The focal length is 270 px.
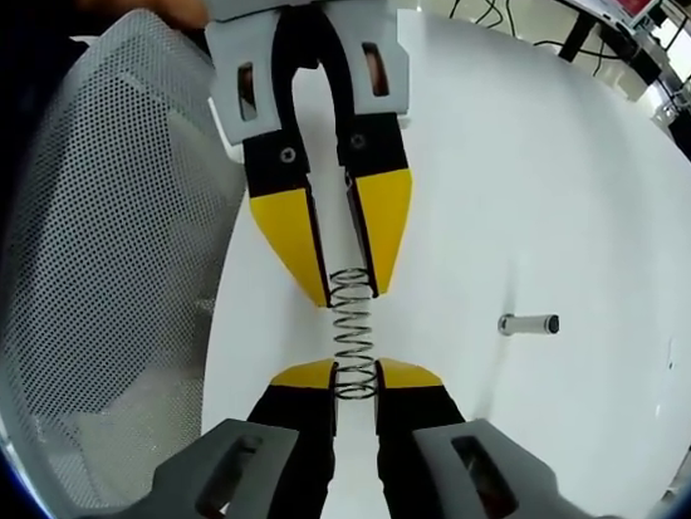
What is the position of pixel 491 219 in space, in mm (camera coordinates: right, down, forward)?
(114, -30, 184)

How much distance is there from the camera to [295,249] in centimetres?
10.1

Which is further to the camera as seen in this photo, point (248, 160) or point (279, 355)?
point (279, 355)

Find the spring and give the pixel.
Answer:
(352, 327)

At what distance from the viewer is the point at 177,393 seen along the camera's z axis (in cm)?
18.8

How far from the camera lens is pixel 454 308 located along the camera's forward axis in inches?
6.80

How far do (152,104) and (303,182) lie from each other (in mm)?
162

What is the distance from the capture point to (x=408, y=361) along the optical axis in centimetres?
16.7

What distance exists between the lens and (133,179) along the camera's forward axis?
145 mm

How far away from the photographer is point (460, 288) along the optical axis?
0.575 ft

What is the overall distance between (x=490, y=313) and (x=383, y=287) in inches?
4.34

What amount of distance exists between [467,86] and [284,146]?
0.243 m

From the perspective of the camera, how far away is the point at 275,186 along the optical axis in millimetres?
93

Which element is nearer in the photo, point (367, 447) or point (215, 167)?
point (367, 447)

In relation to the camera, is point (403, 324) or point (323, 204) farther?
point (323, 204)

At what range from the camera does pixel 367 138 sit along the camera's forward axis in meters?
0.090

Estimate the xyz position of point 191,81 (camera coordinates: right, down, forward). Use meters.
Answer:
(-0.122, -0.138, 0.148)

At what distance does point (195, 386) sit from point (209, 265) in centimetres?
12.3
